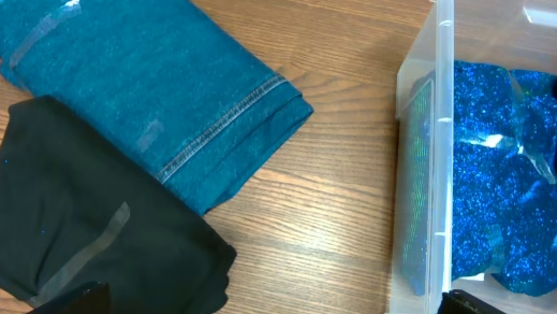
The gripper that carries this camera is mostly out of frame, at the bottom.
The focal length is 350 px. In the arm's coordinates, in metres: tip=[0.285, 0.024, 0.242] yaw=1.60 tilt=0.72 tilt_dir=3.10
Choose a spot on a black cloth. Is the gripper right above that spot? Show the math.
Black cloth: at (53, 195)
Going straight down, the gripper lands at: (258, 281)
Offset right in the image ≈ -0.180 m
Offset up in the image ≈ 0.070 m
Image right, in the arm's axes = (cos(yaw), sin(yaw)) = (cos(1.60), sin(1.60)) = (-0.029, 1.000)
Image up, in the arm's axes = (-sin(yaw), cos(yaw)) = (-1.000, -0.029)
Move = offset right · image right + offset up · image up = -0.180 · (-0.029, 1.000) + 0.070 · (-1.000, -0.029) = (-0.065, -0.182) m
New position = tip + move = (0.285, 0.024) + (-0.065, -0.182) = (0.220, -0.158) m
Distance to move = √((-0.065)² + (-0.182)²) = 0.193 m
Lined up (within 0.02 m)? 0.193 ≥ 0.02, so no
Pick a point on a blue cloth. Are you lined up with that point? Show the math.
Blue cloth: at (110, 46)
Going straight down, the gripper lands at: (258, 281)
Offset right in the image ≈ -0.147 m
Offset up in the image ≈ 0.213 m
Image right, in the arm's axes = (cos(yaw), sin(yaw)) = (cos(1.60), sin(1.60)) = (-0.029, 1.000)
Image up, in the arm's axes = (-sin(yaw), cos(yaw)) = (-1.000, -0.029)
Move = offset right · image right + offset up · image up = -0.147 · (-0.029, 1.000) + 0.213 · (-1.000, -0.029) = (-0.209, -0.153) m
New position = tip + move = (0.285, 0.024) + (-0.209, -0.153) = (0.076, -0.129) m
Distance to move = √((-0.209)² + (-0.153)²) = 0.259 m
Lined up (within 0.02 m)? 0.259 ≥ 0.02, so no
